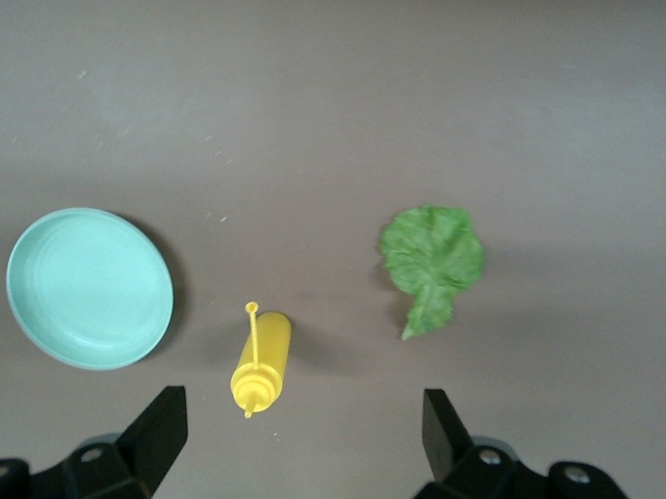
Prompt: What's the planar correction from the current tool axis to the green lettuce leaf (m)?
Response: About 0.127 m to the right and 0.026 m up.

Prompt: What's the spacing between the jaw tips and the mint green plate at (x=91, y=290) (m)?
Response: Something like 0.446 m.

Prompt: Tell me whether the yellow squeeze bottle is left or right of the end effector.
Response: Looks like left.

